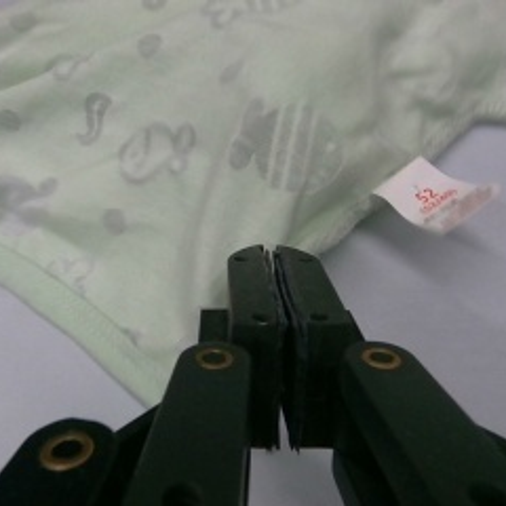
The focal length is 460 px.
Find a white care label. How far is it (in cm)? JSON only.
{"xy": [435, 197], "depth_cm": 10.7}
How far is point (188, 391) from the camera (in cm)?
6.1
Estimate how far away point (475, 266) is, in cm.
12.6
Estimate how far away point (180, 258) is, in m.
0.127
